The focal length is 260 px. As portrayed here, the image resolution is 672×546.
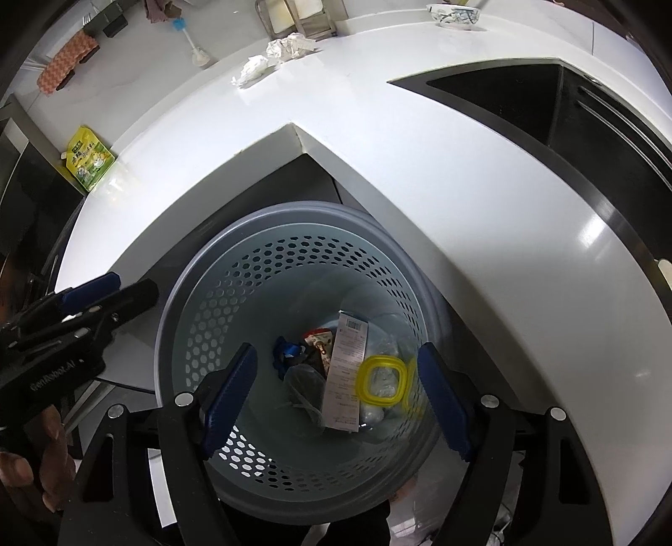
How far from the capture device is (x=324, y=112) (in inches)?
6.77

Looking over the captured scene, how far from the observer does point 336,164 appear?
154mm

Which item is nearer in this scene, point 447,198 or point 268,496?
point 447,198

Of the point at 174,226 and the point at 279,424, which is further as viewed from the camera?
the point at 279,424

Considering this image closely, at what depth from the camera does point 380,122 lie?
147 millimetres

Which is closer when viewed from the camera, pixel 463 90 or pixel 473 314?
pixel 473 314

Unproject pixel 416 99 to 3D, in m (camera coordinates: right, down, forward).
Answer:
(0.060, -0.144, 0.153)

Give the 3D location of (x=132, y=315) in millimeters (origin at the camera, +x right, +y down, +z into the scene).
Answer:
(-116, 16, 112)

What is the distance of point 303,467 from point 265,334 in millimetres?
198

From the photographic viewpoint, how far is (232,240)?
0.779 ft

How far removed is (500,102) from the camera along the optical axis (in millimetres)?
137

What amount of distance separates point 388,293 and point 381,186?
5.94 inches

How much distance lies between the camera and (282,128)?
0.591 ft

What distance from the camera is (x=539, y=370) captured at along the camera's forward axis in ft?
0.23

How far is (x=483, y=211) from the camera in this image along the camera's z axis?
0.10 m

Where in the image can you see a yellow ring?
(380,380)

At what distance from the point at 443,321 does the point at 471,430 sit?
91 millimetres

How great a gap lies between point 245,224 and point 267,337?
19.5cm
